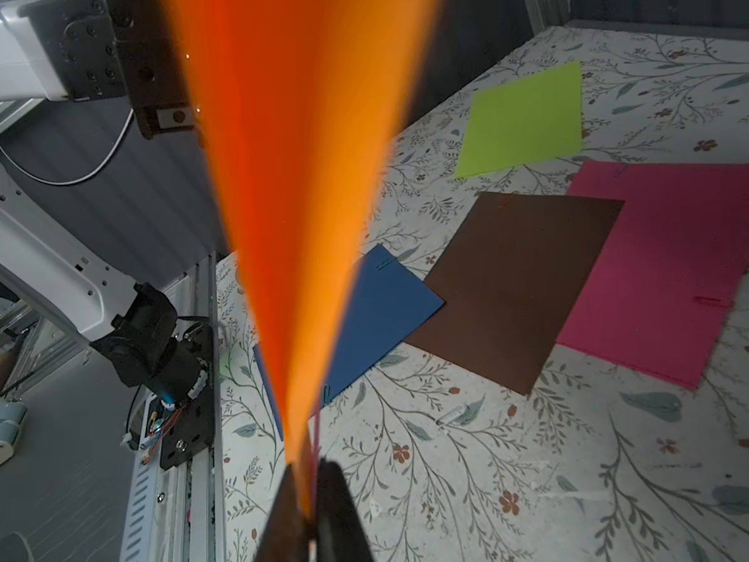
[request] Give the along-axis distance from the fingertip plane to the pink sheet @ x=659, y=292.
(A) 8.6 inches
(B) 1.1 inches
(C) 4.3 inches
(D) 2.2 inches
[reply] A
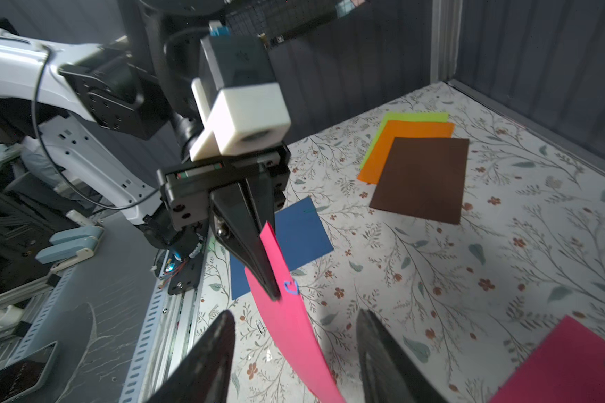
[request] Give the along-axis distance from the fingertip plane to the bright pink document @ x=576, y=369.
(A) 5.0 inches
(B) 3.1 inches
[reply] B
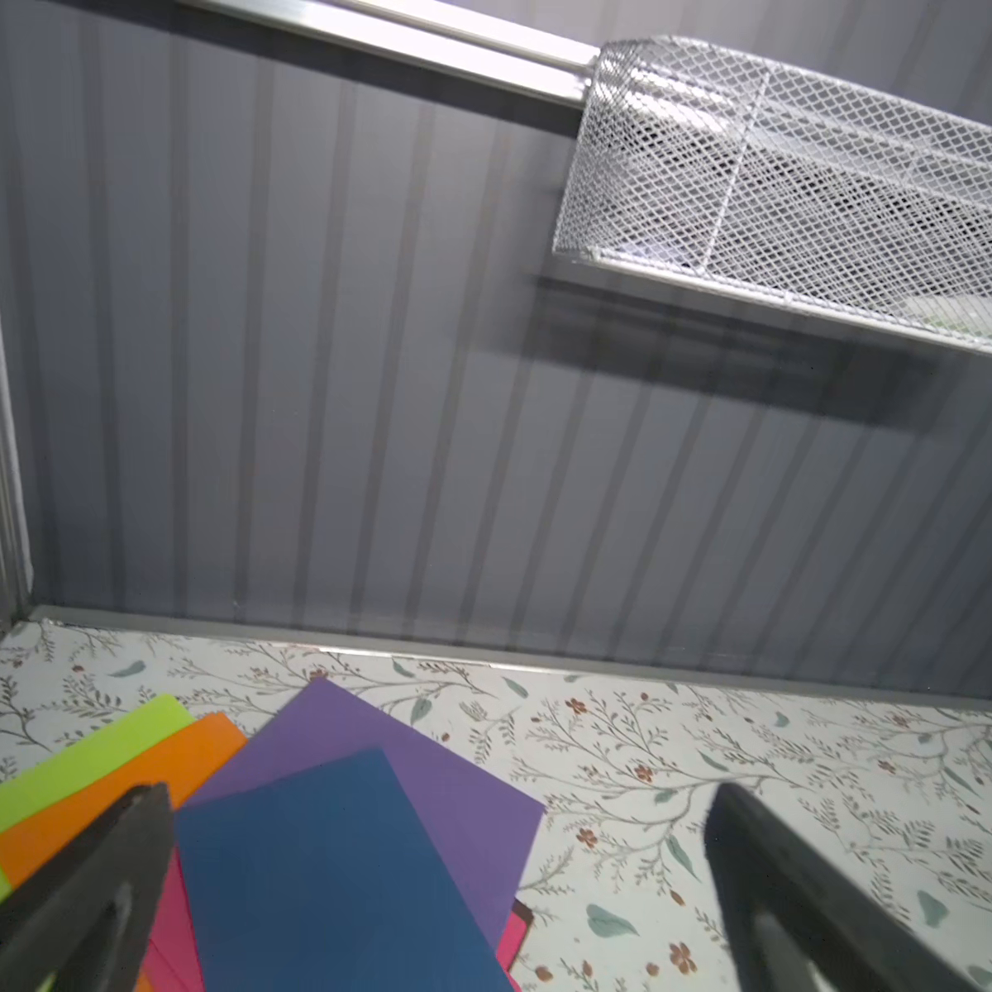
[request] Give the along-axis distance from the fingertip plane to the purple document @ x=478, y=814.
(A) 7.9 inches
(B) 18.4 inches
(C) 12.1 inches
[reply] A
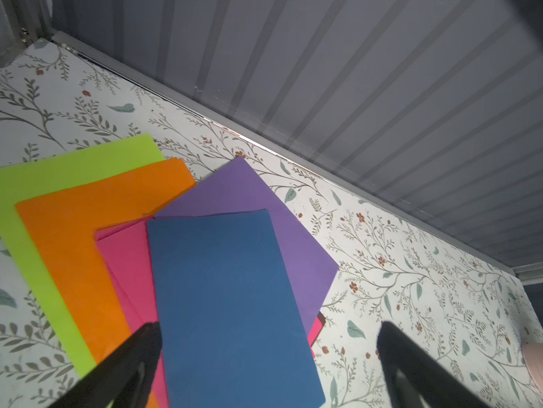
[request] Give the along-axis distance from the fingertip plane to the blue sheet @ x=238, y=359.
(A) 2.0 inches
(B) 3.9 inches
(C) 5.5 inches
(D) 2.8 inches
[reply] D
